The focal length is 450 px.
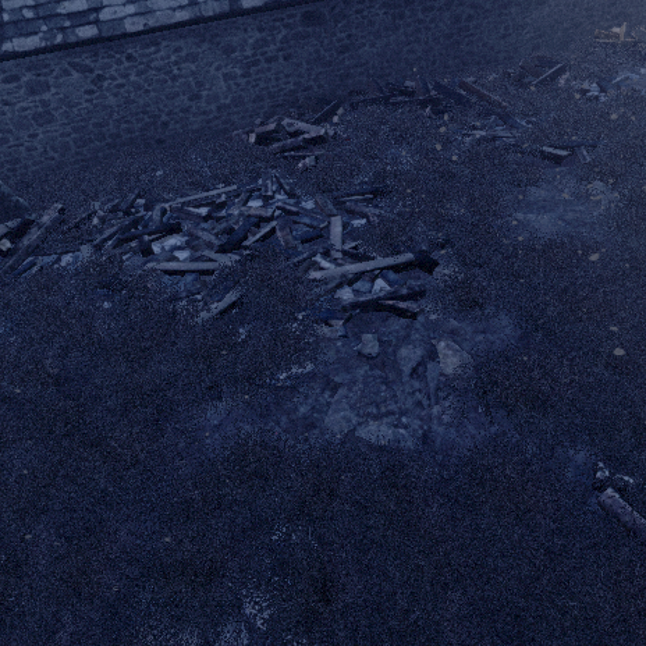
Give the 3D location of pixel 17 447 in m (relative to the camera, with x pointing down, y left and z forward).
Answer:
(1.31, 3.21, 4.89)

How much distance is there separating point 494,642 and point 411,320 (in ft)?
11.6

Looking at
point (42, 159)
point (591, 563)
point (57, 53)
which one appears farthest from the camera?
point (42, 159)

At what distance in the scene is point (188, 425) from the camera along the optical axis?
4.71 metres

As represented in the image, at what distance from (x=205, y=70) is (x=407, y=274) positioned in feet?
26.9

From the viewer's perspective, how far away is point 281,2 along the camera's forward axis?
34.5 ft

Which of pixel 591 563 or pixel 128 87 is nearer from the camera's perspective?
pixel 591 563

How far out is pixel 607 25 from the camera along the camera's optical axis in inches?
543

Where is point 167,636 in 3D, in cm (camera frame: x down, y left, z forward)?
(241, 118, 351)

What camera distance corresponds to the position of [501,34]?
12849mm

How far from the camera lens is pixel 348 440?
15.0 feet

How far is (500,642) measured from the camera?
2943mm

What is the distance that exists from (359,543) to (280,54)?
11686mm

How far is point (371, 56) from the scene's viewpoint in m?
12.1

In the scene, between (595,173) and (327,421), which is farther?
(595,173)

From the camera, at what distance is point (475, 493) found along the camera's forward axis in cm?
352

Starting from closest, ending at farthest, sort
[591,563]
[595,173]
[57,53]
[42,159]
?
[591,563] → [595,173] → [57,53] → [42,159]

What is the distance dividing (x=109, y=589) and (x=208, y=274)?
4.62 m

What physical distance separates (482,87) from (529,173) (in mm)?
4898

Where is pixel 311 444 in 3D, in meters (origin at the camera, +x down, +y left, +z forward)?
(1.16, 0.10, 4.29)

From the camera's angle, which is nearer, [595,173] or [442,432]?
[442,432]

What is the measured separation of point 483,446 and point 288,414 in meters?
2.08

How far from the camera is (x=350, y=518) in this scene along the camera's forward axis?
11.9ft
